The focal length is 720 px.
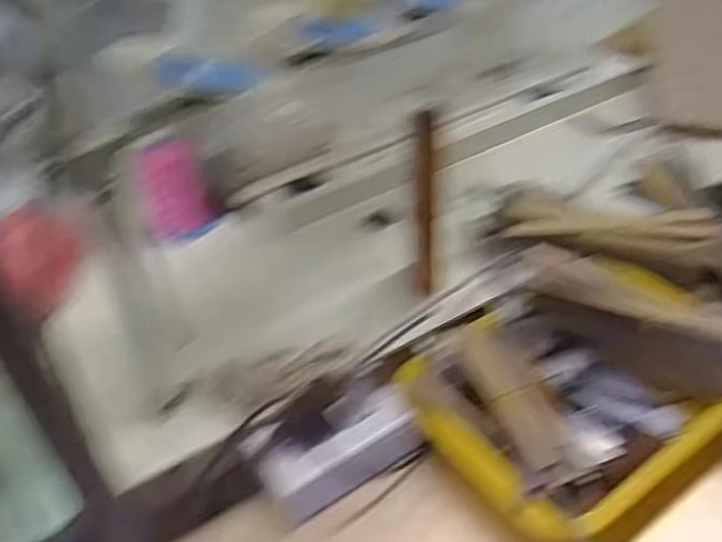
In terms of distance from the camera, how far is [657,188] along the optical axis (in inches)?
28.39

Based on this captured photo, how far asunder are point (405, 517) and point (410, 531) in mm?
10

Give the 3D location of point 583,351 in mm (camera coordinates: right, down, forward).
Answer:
(187, 68, 596)

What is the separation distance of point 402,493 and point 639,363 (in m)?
0.22

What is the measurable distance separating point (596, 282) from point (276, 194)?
0.35 m

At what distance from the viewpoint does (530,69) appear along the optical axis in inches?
37.19

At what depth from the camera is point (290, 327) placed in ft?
2.28

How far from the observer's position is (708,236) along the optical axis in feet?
2.06

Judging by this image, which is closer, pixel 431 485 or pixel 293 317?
pixel 431 485

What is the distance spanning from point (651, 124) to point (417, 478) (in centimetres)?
51.7

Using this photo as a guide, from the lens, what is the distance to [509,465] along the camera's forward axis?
1.630ft

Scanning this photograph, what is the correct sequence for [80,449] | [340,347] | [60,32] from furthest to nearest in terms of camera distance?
1. [60,32]
2. [340,347]
3. [80,449]

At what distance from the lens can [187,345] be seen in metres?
0.58

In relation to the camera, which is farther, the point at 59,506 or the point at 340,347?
the point at 340,347

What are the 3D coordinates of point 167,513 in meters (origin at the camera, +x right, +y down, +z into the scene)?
(-0.143, 0.180, 0.540)

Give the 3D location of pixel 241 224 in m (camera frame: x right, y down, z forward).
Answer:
(-0.125, -0.049, 0.760)

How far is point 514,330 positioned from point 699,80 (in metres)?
0.49

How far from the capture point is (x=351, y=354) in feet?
1.88

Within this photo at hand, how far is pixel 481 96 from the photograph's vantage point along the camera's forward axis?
2.874ft

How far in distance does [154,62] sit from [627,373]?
432 mm

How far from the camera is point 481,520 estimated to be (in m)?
0.52

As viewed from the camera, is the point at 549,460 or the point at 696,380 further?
the point at 696,380

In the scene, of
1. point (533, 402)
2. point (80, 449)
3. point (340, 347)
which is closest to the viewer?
point (80, 449)
